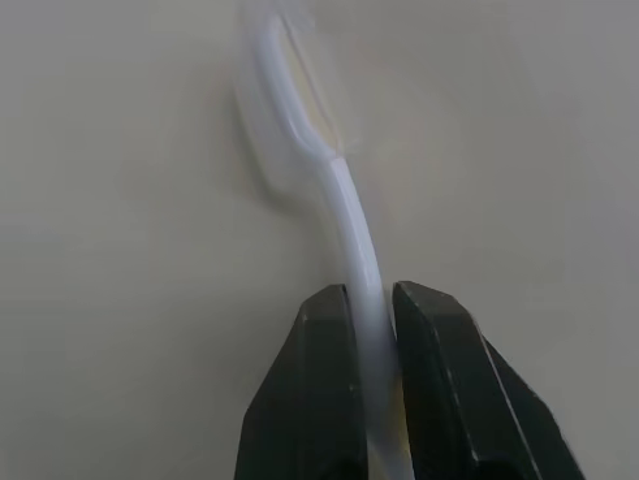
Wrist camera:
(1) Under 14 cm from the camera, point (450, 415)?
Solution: yes
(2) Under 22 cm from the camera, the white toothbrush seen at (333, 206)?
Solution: yes
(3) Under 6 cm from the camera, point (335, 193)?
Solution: no
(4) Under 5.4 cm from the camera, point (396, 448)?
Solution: no
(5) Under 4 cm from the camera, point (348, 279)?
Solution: no
